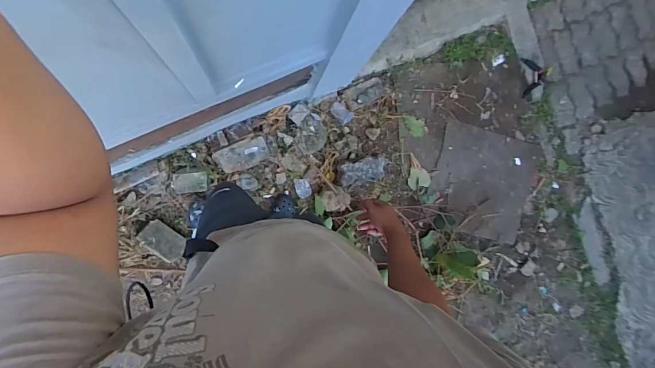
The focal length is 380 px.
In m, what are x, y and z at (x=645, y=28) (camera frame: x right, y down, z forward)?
(1.640, -0.803, 1.955)

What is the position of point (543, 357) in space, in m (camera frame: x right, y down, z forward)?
(1.127, 0.906, 1.980)

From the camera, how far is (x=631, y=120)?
6.794 feet

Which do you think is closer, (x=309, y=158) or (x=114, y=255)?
(x=114, y=255)

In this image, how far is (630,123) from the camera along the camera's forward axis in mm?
2074

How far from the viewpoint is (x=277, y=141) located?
5.051 ft

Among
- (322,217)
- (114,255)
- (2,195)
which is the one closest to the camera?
(2,195)

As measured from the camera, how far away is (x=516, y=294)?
193.6 centimetres

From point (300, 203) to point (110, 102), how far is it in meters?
0.938

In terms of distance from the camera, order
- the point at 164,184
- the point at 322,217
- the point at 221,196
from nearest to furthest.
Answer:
1. the point at 221,196
2. the point at 164,184
3. the point at 322,217

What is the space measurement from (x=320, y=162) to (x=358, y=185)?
20.1 cm

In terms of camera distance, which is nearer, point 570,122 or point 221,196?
point 221,196

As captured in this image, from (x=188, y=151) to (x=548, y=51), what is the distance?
174.1cm

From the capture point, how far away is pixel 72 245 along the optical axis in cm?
29.6

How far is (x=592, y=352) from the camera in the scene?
204.6 cm

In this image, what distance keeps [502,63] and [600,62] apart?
59.0cm

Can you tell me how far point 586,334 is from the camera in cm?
203.5

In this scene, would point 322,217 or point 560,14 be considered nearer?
point 322,217

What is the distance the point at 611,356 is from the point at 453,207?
127.2cm

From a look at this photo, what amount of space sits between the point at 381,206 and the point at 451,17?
1.197 m

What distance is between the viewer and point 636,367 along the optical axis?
6.842 feet

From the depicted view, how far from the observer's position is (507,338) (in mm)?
1940

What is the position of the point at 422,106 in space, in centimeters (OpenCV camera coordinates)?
(43.6, -35.7, 174.1)
